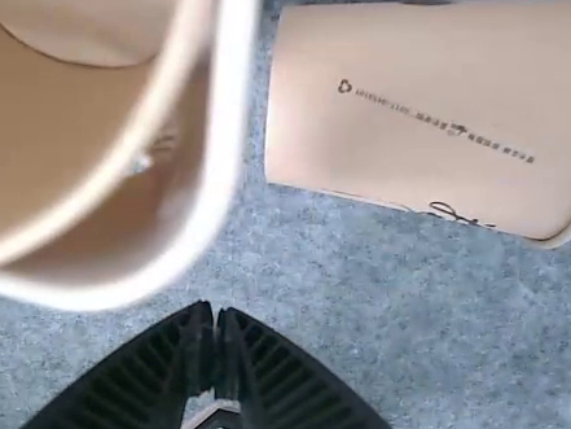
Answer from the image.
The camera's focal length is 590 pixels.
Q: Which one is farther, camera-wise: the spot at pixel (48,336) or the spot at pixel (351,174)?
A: the spot at pixel (48,336)
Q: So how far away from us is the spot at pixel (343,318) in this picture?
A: 9.5 inches
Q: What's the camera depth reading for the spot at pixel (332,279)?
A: 9.3 inches
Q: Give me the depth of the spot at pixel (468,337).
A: 9.8 inches
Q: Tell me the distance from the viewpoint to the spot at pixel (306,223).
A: 9.0 inches
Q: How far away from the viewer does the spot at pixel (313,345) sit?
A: 9.7 inches
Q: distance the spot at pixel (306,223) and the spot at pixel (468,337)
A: 3.3 inches
